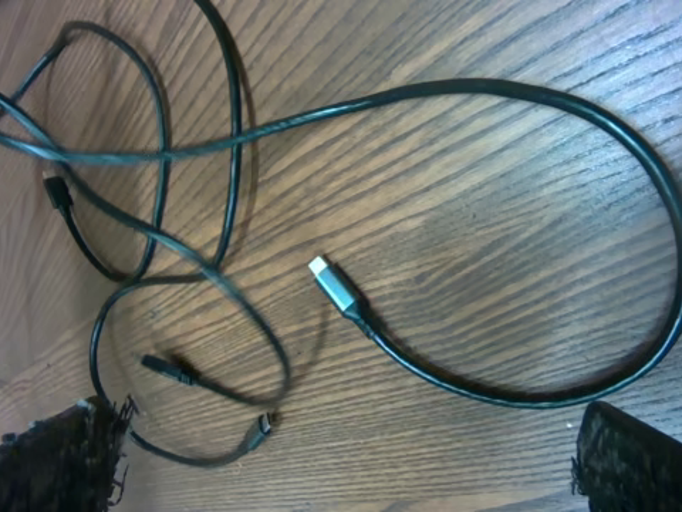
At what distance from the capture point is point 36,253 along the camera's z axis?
15.66 inches

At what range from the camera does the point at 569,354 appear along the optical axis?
0.509ft

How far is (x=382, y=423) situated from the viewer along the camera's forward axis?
0.21m

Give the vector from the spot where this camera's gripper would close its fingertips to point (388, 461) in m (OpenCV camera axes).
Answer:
(0.019, 0.060, 0.116)

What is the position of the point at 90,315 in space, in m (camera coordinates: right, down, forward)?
(-0.192, 0.045, 0.358)

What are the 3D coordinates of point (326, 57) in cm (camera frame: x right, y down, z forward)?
(-0.6, -8.2, 19.0)

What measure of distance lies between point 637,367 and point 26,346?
0.50 m

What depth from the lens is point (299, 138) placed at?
0.21m

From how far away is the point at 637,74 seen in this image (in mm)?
129

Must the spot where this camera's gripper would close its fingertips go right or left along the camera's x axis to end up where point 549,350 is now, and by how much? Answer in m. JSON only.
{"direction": "right", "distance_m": 0.070}

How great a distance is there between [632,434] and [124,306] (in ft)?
1.05

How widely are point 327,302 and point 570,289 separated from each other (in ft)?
0.34

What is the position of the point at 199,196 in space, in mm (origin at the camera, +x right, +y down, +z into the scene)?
(-77, -32, 255)

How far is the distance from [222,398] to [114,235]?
134 millimetres

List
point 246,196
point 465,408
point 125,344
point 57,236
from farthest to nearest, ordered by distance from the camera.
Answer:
1. point 57,236
2. point 125,344
3. point 246,196
4. point 465,408

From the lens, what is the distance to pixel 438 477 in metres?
0.20

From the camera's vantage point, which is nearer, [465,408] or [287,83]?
[465,408]

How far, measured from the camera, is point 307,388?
9.18 inches

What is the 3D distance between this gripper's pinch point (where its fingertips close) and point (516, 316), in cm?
9.2

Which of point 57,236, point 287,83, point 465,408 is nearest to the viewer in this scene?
point 465,408

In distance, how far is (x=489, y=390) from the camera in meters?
0.17

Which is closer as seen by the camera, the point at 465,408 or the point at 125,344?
the point at 465,408

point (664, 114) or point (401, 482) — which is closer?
point (664, 114)

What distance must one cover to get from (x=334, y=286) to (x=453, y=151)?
7.6cm

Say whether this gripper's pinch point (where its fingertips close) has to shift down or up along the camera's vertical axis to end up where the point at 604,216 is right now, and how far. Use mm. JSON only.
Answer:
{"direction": "up", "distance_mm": 47}

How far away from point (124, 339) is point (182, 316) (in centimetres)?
7.9

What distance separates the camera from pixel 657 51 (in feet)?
0.41
